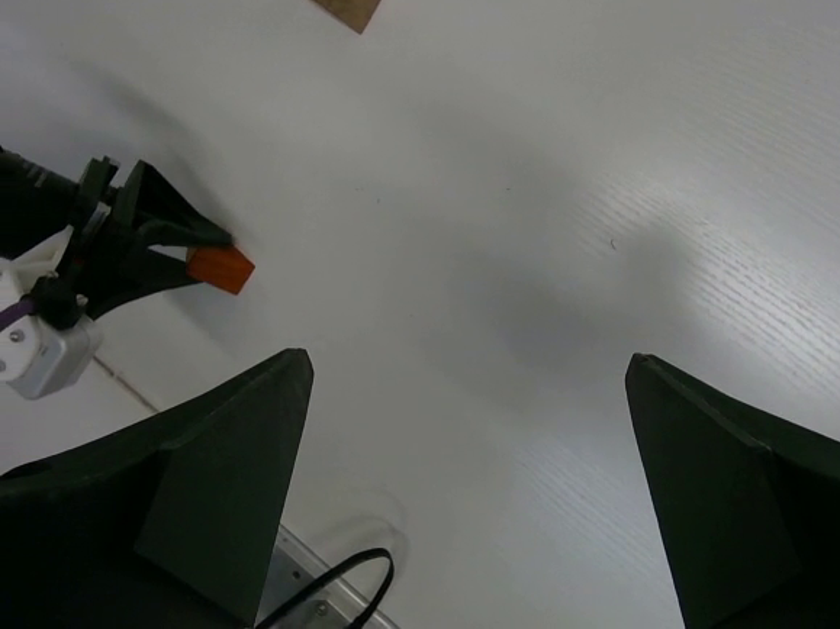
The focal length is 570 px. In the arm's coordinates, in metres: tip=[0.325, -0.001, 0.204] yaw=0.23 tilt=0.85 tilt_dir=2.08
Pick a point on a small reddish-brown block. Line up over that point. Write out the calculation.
Small reddish-brown block: pixel (221, 267)
Where the gripper would land: (568, 305)
Gap right in the picture ~ -0.252 m
Gap up in the picture ~ 0.024 m
Picture right, in the arm's axes = (cos(yaw), sin(yaw)) = (cos(0.23), sin(0.23)) = (0.974, 0.228)
Picture up, in the arm's axes = (-sin(yaw), cos(yaw)) = (-0.228, 0.974)
Move = gap right * picture right + gap up * picture up = -0.252 * (0.974, 0.228) + 0.024 * (-0.228, 0.974) = (-0.251, -0.034) m
Target = tip + move = (0.325, -0.001) + (-0.251, -0.034) = (0.074, -0.035) m
Distance to move = sqrt((-0.251)**2 + (-0.034)**2) = 0.253 m
Lined up to begin with (within 0.02 m)? 0.253 >= 0.02, so no
